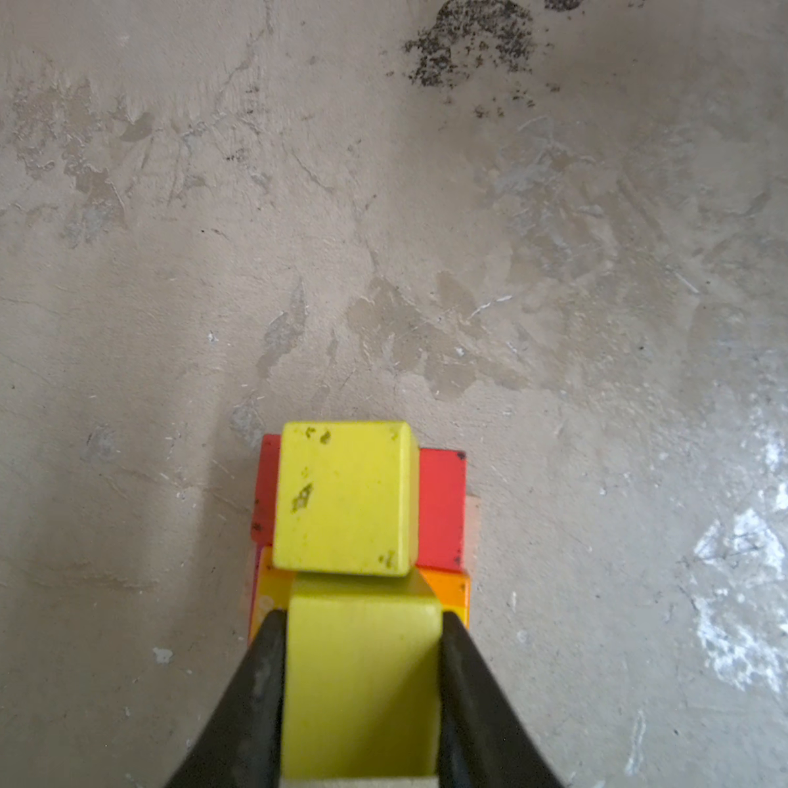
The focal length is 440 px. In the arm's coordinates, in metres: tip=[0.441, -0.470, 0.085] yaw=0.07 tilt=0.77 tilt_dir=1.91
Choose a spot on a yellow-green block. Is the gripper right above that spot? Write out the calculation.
Yellow-green block: pixel (362, 683)
Spot straight below the gripper: (357, 644)
Gap right in the image ≈ 0.004 m
Gap up in the image ≈ -0.003 m
Image right, in the arm's axes = (cos(yaw), sin(yaw)) = (cos(0.07), sin(0.07)) = (0.998, 0.070)
Image up, in the arm's axes = (-sin(yaw), cos(yaw)) = (-0.070, 0.998)
Move = gap right · image right + gap up · image up = 0.004 · (0.998, 0.070) + (-0.003) · (-0.070, 0.998) = (0.004, -0.003) m
Target = tip + move = (0.441, -0.470) + (0.004, -0.003) = (0.445, -0.473) m
Distance to move = √(0.004² + (-0.003)²) = 0.005 m
Lined up (within 0.02 m)? 0.005 < 0.02, so yes
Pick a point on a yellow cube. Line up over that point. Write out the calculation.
Yellow cube: pixel (343, 498)
Spot straight below the gripper: (357, 644)
Gap right in the image ≈ 0.000 m
Gap up in the image ≈ 0.028 m
Image right, in the arm's axes = (cos(yaw), sin(yaw)) = (cos(0.07), sin(0.07)) = (0.998, 0.070)
Image up, in the arm's axes = (-sin(yaw), cos(yaw)) = (-0.070, 0.998)
Move = gap right · image right + gap up · image up = 0.000 · (0.998, 0.070) + 0.028 · (-0.070, 0.998) = (-0.002, 0.028) m
Target = tip + move = (0.441, -0.470) + (-0.002, 0.028) = (0.439, -0.442) m
Distance to move = √((-0.002)² + 0.028²) = 0.028 m
Lined up to begin with (within 0.02 m)? 0.028 ≥ 0.02, so no
